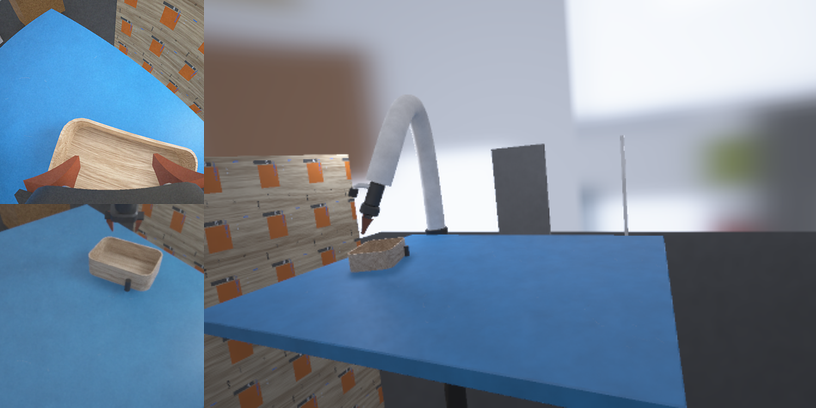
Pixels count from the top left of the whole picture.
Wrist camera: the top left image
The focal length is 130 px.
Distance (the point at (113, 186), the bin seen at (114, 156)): 46 millimeters
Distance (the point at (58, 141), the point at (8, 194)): 176 millimeters
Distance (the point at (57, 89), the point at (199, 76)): 535 millimeters
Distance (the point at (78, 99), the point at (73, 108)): 16 millimeters
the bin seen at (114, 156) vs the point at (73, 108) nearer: The bin seen at (114, 156)
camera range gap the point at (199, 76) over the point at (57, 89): 229 millimeters
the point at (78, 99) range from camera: 213 millimeters
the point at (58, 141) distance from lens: 145 millimeters
